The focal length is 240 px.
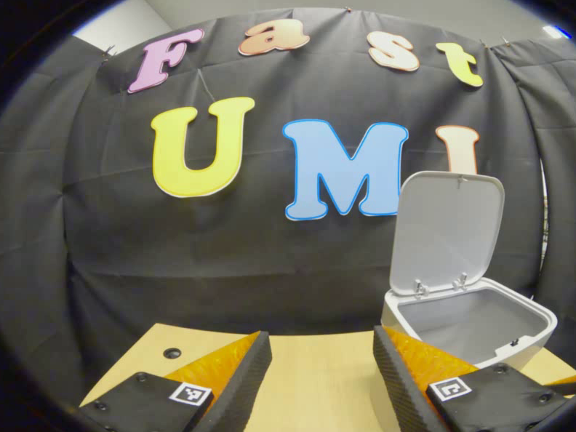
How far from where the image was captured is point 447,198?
302 millimetres

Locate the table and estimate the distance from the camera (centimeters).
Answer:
(303, 398), 35.9 centimeters

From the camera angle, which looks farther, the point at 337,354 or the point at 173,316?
the point at 173,316

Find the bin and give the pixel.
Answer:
(470,326)

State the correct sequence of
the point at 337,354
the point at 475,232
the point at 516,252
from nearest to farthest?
the point at 475,232
the point at 337,354
the point at 516,252

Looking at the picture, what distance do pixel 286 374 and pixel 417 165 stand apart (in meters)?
0.84

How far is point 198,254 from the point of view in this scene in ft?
2.31

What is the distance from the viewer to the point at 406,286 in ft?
1.06

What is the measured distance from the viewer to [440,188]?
0.978 feet

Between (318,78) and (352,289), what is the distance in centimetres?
85.0

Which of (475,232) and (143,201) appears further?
(143,201)

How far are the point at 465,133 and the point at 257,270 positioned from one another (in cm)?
98.8

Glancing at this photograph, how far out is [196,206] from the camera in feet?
2.31

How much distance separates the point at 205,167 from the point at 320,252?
18.79 inches

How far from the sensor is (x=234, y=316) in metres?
0.71

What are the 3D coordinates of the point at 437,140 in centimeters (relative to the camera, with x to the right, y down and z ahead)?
(55.3, -34.3, 70.8)

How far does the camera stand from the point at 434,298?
12.25 inches

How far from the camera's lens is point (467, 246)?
318mm

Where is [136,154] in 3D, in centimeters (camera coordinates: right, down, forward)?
(-56.2, -26.0, 69.5)
